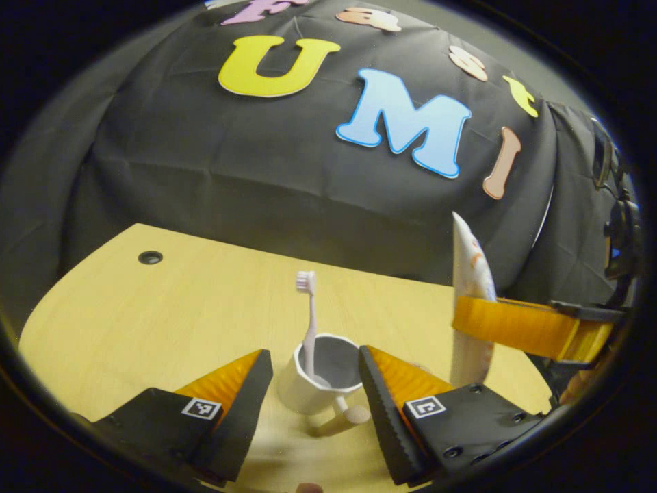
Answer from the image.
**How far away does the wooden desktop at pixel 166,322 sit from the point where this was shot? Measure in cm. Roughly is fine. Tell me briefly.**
About 24 cm from the camera.

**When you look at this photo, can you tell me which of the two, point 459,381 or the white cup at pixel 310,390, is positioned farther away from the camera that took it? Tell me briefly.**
Probably the white cup at pixel 310,390.

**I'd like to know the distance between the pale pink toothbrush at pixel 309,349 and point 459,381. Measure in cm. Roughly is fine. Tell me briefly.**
About 14 cm, straight-line.

